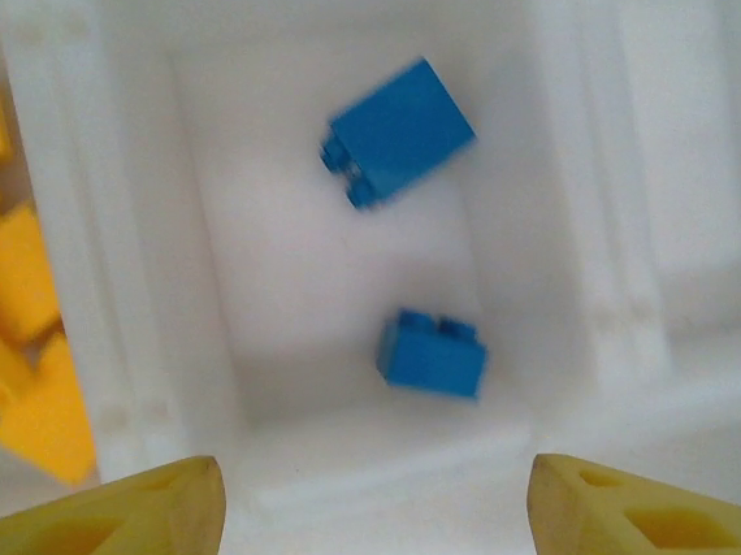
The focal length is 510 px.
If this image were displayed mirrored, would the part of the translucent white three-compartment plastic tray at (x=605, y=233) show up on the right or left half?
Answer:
Left.
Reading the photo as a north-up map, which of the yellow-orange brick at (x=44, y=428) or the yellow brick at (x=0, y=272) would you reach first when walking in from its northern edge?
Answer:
The yellow brick.
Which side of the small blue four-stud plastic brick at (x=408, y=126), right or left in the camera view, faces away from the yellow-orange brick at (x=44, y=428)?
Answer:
Right.
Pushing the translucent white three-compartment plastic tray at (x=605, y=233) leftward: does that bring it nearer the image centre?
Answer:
Yes.
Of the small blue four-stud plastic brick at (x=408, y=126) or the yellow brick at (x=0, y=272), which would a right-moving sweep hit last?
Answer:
The small blue four-stud plastic brick.
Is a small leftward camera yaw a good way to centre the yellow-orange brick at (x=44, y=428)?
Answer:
Yes.
